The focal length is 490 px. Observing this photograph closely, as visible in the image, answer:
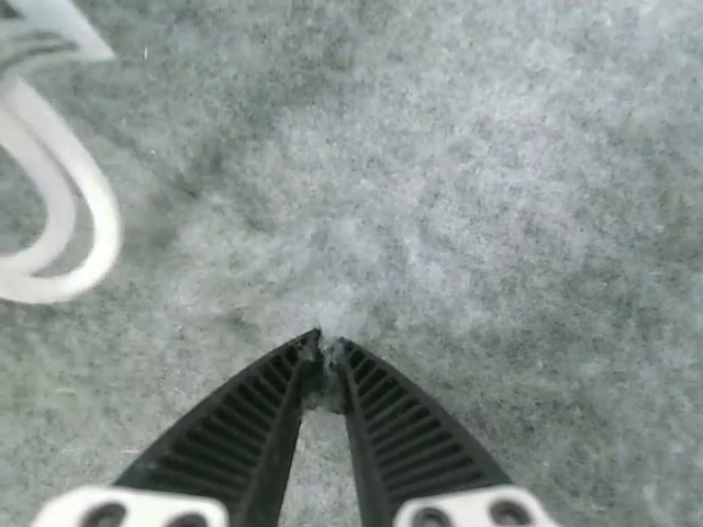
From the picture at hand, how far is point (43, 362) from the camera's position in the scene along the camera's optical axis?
0.14 meters

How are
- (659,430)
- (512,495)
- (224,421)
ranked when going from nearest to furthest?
1. (512,495)
2. (224,421)
3. (659,430)

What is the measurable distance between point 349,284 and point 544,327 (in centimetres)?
5.5

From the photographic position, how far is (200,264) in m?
0.14

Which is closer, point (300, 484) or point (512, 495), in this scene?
point (512, 495)

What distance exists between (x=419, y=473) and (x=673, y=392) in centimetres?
8.5

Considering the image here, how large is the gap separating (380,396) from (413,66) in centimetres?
9.4

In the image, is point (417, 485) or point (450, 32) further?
point (450, 32)

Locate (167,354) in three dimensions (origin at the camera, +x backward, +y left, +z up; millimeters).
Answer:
(-140, 55, -25)

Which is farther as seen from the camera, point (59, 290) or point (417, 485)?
point (59, 290)

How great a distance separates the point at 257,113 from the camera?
0.478 feet

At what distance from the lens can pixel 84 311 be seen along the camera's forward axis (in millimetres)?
142

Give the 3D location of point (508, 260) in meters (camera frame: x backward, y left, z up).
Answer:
(-0.138, -0.041, 0.001)

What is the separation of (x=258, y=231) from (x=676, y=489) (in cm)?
13.2

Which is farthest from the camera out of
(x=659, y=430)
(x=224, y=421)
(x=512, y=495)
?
(x=659, y=430)

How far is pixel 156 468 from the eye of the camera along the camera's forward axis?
0.08 metres

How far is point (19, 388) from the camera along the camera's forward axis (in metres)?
0.14

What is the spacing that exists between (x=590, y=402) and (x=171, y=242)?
0.12 meters

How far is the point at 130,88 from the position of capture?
0.487 feet

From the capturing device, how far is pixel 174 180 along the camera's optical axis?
0.476 ft

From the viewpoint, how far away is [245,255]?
14.2 centimetres

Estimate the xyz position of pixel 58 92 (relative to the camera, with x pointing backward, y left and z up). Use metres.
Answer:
(-0.150, 0.092, 0.052)

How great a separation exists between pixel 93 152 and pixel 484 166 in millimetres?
115
